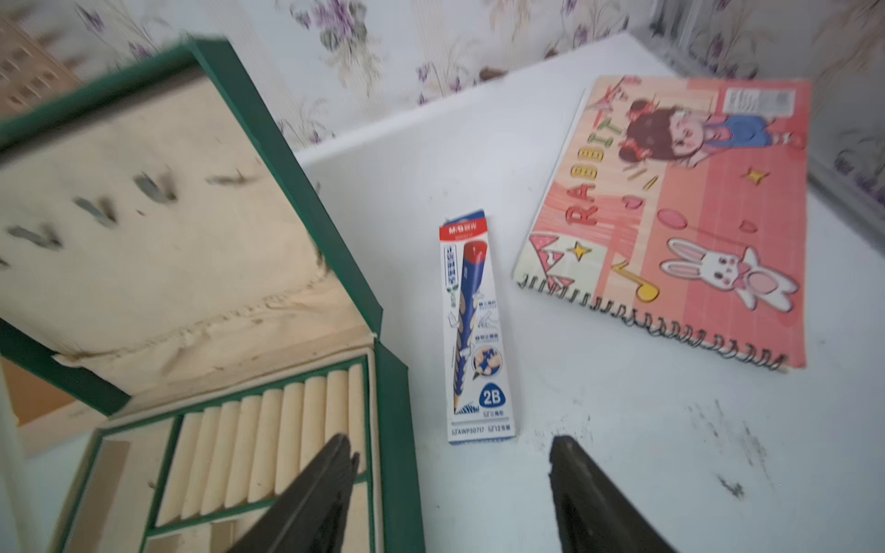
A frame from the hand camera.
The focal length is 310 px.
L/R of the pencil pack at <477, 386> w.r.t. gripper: Right.
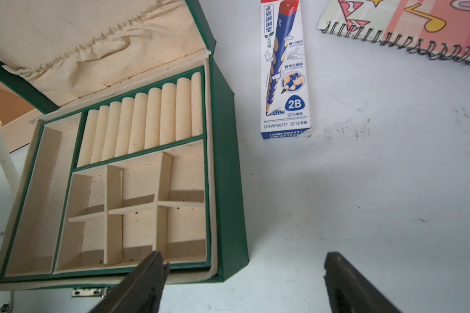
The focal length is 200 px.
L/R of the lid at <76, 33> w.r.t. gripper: Left.
